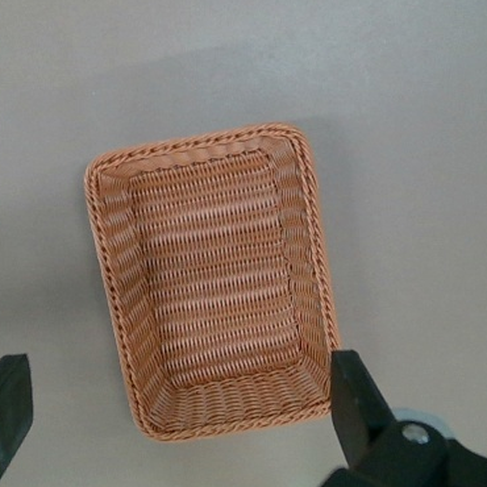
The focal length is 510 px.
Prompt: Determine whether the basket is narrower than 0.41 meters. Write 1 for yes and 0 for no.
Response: 1

